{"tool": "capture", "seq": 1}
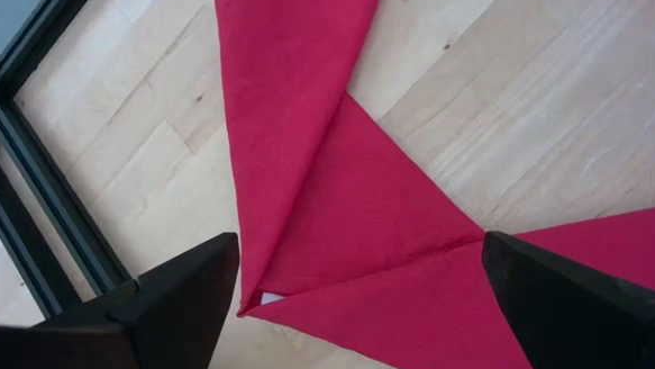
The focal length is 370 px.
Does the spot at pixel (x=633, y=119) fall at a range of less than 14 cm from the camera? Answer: No
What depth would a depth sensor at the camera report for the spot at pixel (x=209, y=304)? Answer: 8.7 cm
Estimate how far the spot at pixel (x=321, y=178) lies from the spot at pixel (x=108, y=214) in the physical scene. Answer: 20.8 cm
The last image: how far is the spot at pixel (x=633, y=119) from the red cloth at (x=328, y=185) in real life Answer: 19.2 cm
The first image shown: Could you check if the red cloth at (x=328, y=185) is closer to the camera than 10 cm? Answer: No
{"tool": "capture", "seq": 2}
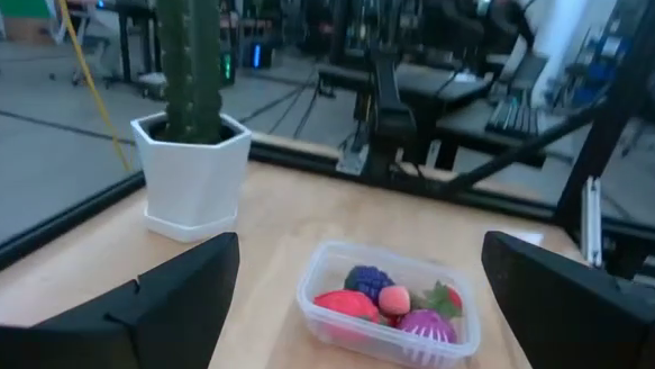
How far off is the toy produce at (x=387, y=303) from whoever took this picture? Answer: 36.0 cm
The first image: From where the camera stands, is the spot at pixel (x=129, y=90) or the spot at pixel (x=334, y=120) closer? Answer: The spot at pixel (x=334, y=120)
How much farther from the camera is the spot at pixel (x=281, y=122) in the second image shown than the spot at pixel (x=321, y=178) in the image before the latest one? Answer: 298.0 cm
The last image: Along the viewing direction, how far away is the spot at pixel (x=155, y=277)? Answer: 7.6 cm
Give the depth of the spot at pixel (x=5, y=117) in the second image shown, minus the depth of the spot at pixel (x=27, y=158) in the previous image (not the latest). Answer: 246.6 cm
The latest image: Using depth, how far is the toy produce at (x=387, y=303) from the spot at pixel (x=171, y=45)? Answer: 35.6 cm
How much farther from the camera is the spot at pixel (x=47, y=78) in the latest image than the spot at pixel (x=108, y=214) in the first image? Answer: 354.8 cm
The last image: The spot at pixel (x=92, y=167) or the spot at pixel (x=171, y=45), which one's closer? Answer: The spot at pixel (x=171, y=45)
